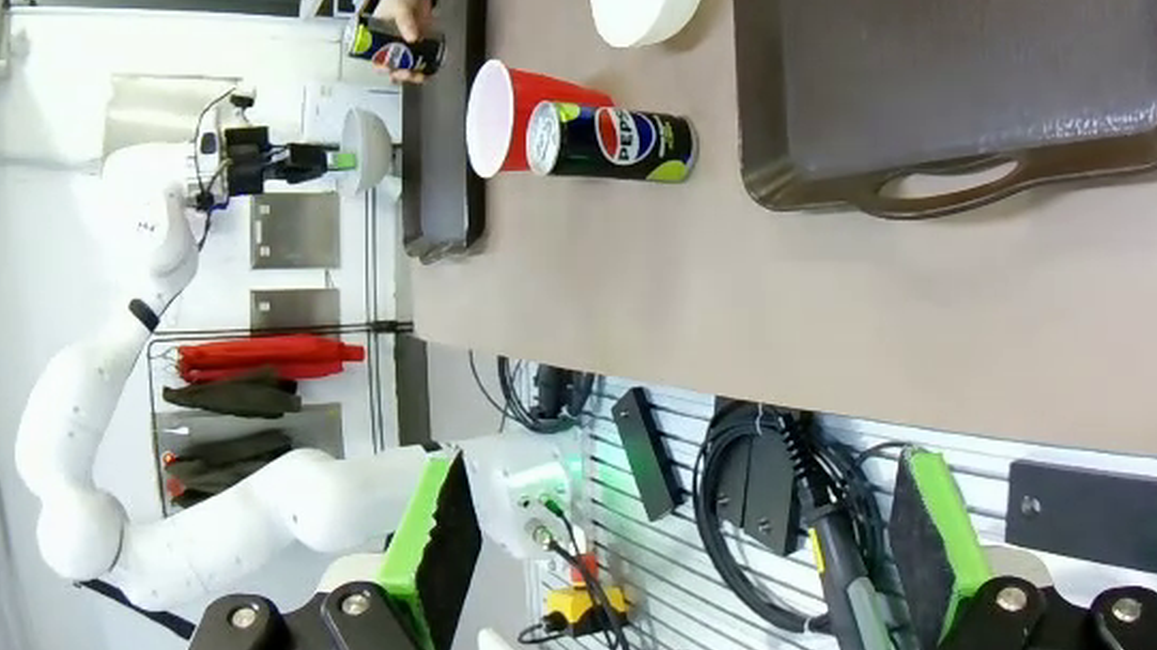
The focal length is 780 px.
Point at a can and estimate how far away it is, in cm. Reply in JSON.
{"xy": [569, 137], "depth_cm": 50.7}
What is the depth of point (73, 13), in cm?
276.6
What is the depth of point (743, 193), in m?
0.527
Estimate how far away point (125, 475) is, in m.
3.176
